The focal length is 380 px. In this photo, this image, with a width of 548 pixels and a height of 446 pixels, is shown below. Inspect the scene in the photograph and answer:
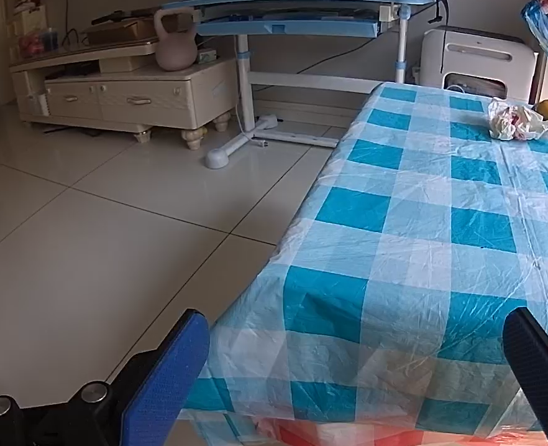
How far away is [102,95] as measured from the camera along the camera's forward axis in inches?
61.64

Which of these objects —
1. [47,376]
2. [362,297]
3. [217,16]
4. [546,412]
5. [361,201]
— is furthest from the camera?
[217,16]

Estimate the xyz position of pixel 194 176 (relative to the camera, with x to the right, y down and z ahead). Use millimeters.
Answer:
(-280, -158, 1315)

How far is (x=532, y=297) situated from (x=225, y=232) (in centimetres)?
88.9

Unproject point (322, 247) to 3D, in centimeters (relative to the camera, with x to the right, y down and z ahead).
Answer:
(3.5, 1.8, 28.2)

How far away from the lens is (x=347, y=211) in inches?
12.62

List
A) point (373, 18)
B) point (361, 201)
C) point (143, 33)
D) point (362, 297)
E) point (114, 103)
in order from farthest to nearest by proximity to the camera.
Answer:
point (114, 103) → point (143, 33) → point (373, 18) → point (361, 201) → point (362, 297)

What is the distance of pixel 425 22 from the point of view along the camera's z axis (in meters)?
1.075

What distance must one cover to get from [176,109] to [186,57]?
0.202 m

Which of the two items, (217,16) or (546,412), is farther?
(217,16)

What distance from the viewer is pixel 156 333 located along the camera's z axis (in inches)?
30.83

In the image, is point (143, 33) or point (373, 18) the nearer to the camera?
point (373, 18)

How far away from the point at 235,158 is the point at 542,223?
1203 mm

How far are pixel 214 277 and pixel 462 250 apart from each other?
0.717 m

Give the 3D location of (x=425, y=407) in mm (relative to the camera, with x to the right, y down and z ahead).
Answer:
(118, 155, 273)

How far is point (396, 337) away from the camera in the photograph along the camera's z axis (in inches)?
9.36

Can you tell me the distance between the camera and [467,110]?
512mm

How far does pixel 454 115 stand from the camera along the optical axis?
49.7 centimetres

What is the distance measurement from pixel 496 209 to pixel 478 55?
875mm

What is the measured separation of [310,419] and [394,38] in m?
1.283

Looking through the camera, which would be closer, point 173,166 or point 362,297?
point 362,297

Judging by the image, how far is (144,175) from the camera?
4.466ft

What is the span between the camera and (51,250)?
1055mm
